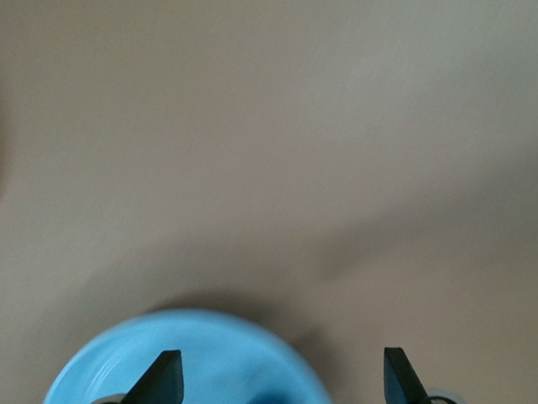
Relative to where the gripper currently aims, the blue plate at (x=255, y=397) lies 2.5 cm left and 7.2 cm down.
The distance between the lens and the blue plate at (x=255, y=397) is 25.6 cm.
